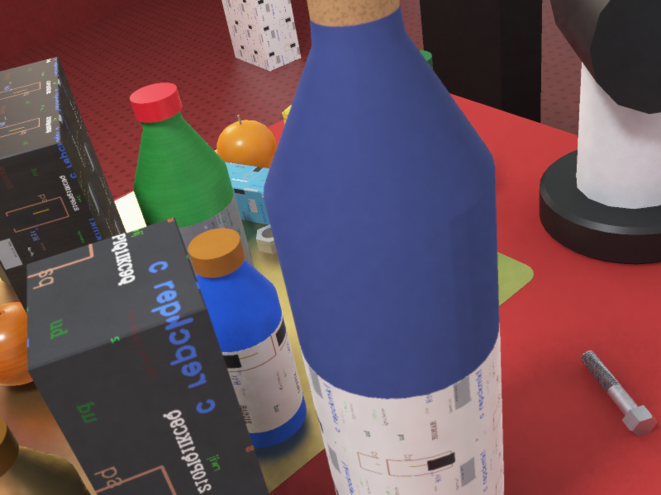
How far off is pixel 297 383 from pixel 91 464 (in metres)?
0.189

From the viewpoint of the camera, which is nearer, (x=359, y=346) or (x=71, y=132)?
(x=359, y=346)

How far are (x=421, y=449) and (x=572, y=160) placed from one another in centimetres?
40.6

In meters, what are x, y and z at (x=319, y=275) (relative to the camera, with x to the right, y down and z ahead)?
(-0.004, 0.010, 0.259)

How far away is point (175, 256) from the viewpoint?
312 mm

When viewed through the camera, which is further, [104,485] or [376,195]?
[104,485]

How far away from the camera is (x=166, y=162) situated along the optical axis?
0.462m

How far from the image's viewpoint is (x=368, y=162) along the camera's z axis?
0.238 meters

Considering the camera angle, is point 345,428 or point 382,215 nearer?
point 382,215

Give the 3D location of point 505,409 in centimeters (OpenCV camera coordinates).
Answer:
(11.3, 10.5, 46.9)

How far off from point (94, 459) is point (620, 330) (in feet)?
1.207

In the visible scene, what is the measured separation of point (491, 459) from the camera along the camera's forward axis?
33.3 centimetres

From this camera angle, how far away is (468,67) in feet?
6.286

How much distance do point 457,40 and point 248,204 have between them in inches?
54.26

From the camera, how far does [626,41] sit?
0.468 metres

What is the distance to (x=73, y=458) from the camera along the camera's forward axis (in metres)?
0.491

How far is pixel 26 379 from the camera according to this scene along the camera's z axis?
54.0 centimetres
